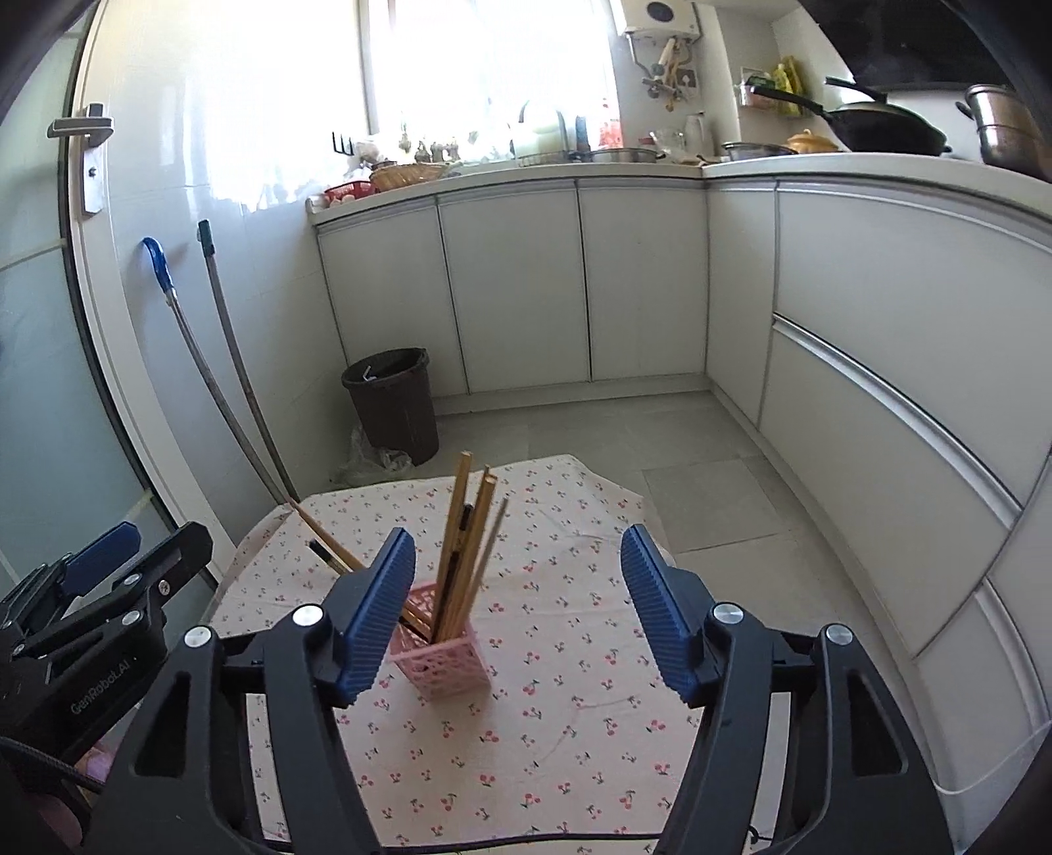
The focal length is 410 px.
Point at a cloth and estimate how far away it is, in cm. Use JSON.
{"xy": [578, 737], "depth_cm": 28.2}
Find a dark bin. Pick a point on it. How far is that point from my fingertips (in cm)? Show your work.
Where the fingertips would meet: at (522, 546), depth: about 12.9 cm
Dark bin: at (388, 384), depth: about 99.1 cm
Ahead = object depth - fingertip depth = 99.1 - 12.9 = 86.2 cm
Right of the fingertips: about -33.3 cm
Down from the fingertips: about -16.5 cm
Total distance = sqrt(ahead^2 + right^2 + down^2) = sqrt(86.2^2 + (-33.3)^2 + (-16.5)^2) = 93.9 cm
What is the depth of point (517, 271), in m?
1.11
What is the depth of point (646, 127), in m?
1.25
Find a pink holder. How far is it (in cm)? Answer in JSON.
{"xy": [444, 669], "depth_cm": 30.7}
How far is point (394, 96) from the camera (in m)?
1.28
